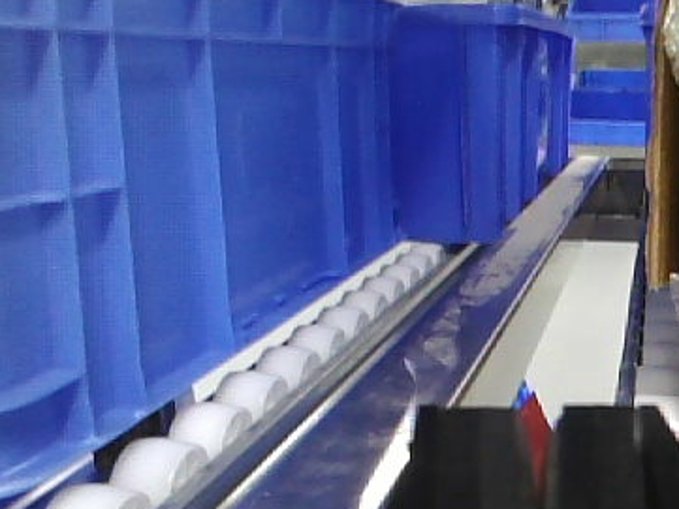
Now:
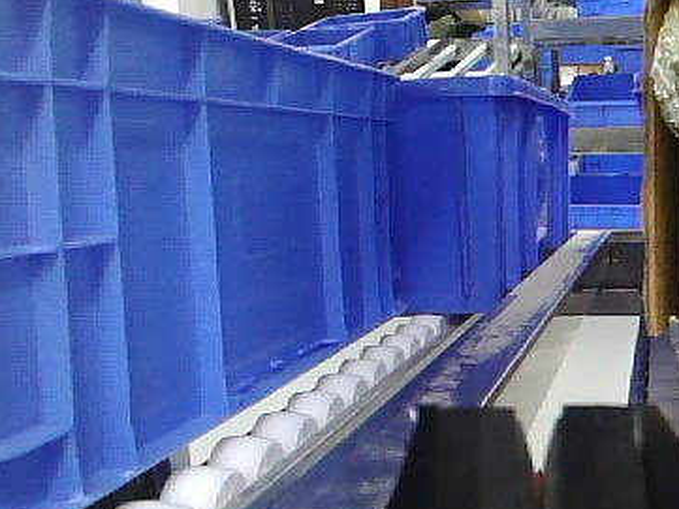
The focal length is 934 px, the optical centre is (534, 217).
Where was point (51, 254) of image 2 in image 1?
[61, 202]
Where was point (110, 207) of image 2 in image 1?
[116, 152]
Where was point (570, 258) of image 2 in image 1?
[570, 187]
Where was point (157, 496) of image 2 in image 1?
[165, 433]
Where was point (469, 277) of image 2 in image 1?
[469, 206]
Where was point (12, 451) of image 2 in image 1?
[27, 397]
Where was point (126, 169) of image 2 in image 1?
[132, 113]
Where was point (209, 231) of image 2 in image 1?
[214, 172]
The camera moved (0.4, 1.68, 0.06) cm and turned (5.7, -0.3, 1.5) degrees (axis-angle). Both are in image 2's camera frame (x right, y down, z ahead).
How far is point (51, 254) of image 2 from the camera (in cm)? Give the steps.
Match in image 1: (61, 202)
Lens distortion: small
Corrected for the turn = (61, 202) rotated by (-5.7, 0.3, -1.5) degrees = (66, 307)
Shift in y = 307 - 254 = 53 px
Pixels from centre = 307 - 217 = 90 px
Depth = (focal length * move down - pixels from centre * move ahead) / shift = (934 * 1.68 - 90 * 0.06) / 53 = (1569.12 - 5.4) / 53 = 1563.72 / 53 = 29.5 cm
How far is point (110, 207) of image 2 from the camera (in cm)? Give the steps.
Match in image 1: (116, 152)
Lens distortion: small
Corrected for the turn = (116, 152) rotated by (-5.7, 0.3, -1.5) degrees = (122, 256)
Shift in y = 256 - 207 = 49 px
Pixels from centre = 256 - 217 = 39 px
Depth = (focal length * move down - pixels from centre * move ahead) / shift = (934 * 1.68 - 39 * 0.06) / 49 = (1569.12 - 2.34) / 49 = 1566.78 / 49 = 32.0 cm
